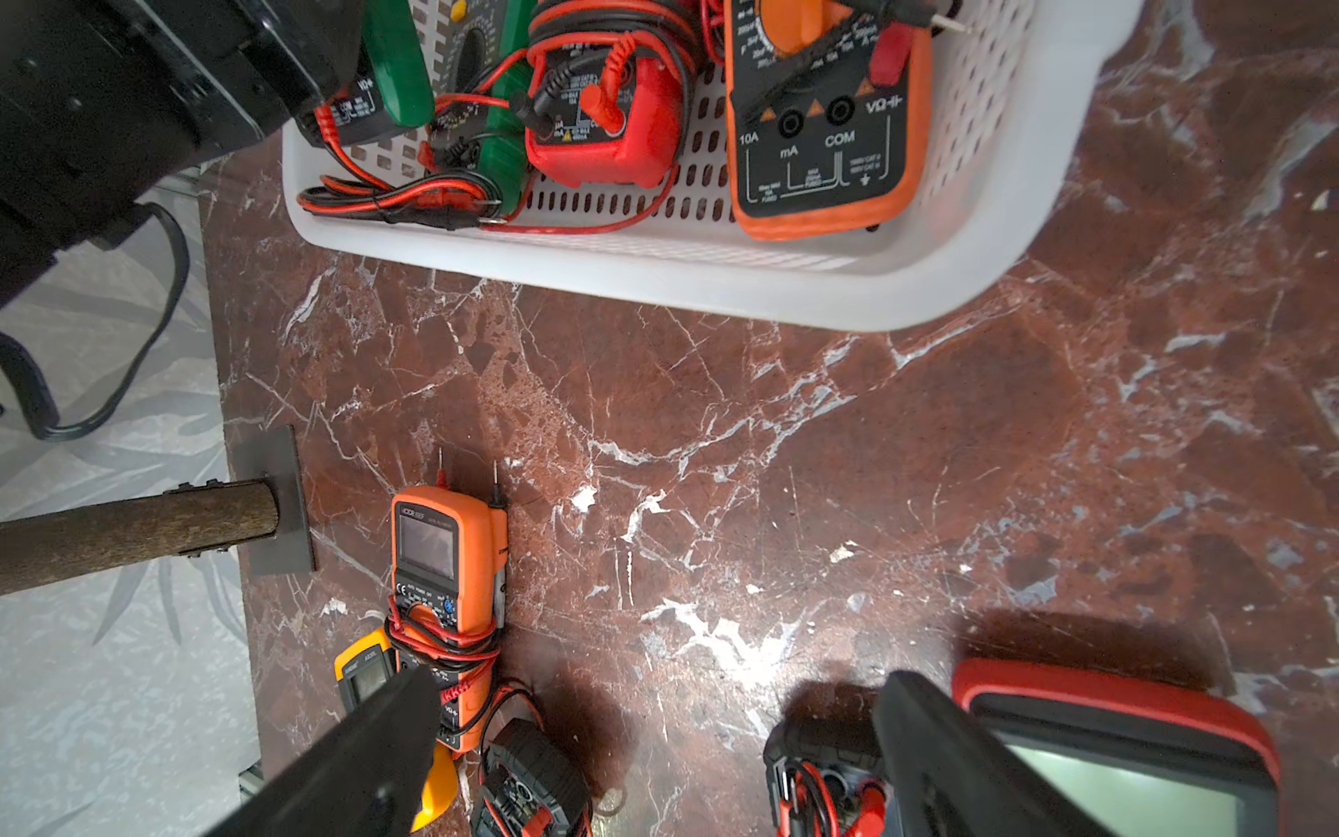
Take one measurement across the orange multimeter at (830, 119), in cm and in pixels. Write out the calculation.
Actual span ≈ 7.7 cm
Edge pixels: (727, 119), (929, 119)
Span in pixels = 929 - 727 = 202 px
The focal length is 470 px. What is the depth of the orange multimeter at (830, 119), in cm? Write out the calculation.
Distance = focal length × actual span / span in pixels = 470 × 7.7 / 202 = 17.9 cm
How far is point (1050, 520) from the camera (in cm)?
19.2
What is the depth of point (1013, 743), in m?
0.176
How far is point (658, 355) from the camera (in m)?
0.276
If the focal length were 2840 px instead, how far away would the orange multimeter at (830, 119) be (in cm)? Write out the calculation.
Distance = focal length × actual span / span in pixels = 2840 × 7.7 / 202 = 108.3 cm
